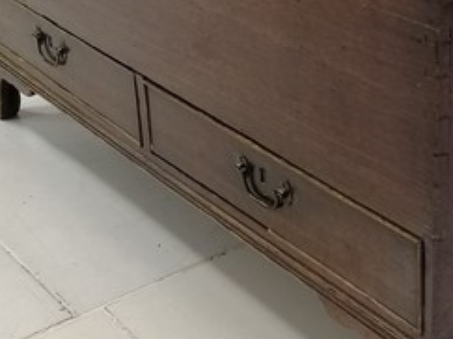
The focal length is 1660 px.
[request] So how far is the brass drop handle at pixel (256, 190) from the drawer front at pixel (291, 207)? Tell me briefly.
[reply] roughly 8 cm
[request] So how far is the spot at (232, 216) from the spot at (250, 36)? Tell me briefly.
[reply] roughly 29 cm
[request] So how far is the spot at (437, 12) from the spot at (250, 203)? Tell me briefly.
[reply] roughly 52 cm
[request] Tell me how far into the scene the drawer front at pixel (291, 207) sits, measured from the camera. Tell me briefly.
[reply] Close to 207 cm.
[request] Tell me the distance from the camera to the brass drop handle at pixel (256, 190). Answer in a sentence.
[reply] It's roughly 213 cm from the lens.
